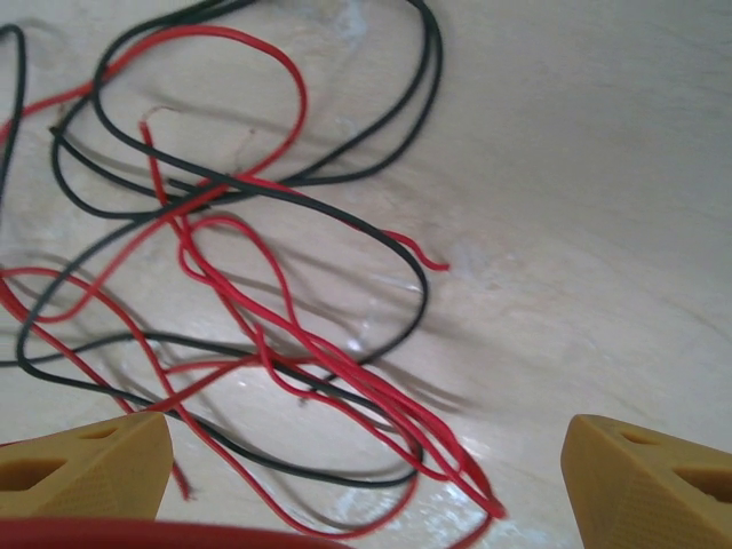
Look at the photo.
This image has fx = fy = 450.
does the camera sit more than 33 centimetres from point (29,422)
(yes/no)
No.
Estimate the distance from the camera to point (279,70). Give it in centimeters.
Judging by eye, point (279,70) is 18.5 centimetres from the camera.
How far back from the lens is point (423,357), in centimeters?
The depth of point (423,357) is 19.4 centimetres.
